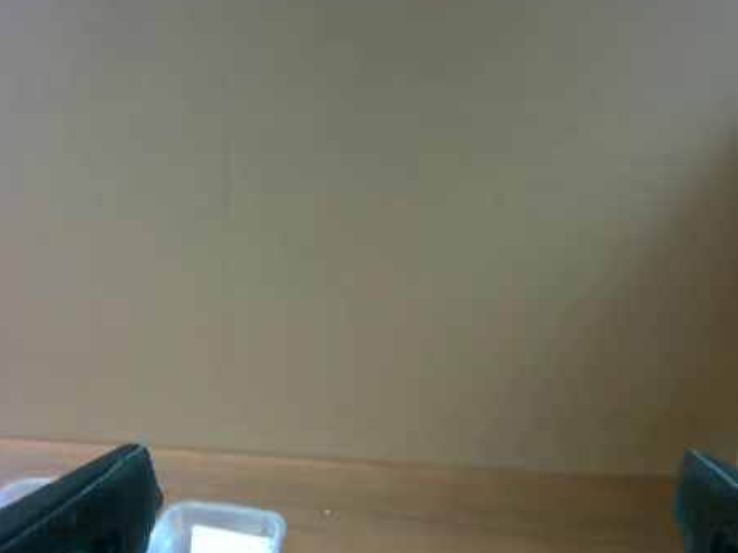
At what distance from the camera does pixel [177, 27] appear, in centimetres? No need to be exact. The camera is 60 centimetres from pixel [177, 27].
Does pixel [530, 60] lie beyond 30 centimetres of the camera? yes
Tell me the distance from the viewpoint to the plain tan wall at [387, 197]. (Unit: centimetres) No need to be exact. 65 centimetres.
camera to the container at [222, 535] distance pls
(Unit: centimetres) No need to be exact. Roughly 61 centimetres from the viewpoint.
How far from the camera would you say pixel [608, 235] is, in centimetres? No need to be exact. The depth is 65 centimetres.
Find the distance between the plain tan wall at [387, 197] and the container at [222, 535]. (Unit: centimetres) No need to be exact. My estimate is 43 centimetres.
